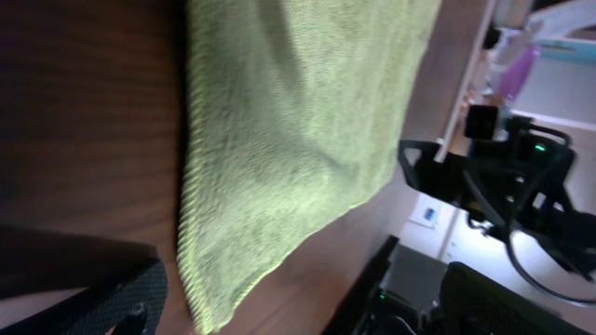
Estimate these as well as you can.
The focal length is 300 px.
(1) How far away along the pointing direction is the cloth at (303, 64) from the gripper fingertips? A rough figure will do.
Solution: 6 centimeters
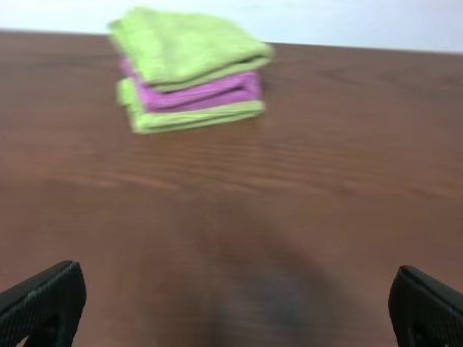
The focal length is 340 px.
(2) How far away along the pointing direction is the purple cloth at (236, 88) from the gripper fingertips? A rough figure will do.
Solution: 34 centimeters
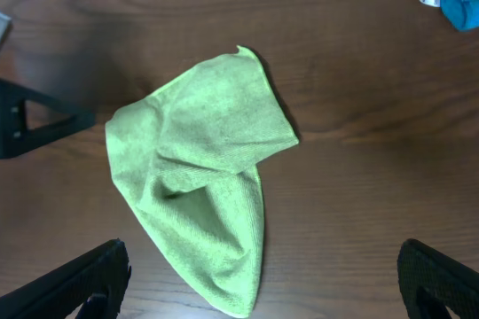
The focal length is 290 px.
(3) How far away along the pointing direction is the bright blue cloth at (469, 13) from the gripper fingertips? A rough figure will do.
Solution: 29 centimeters
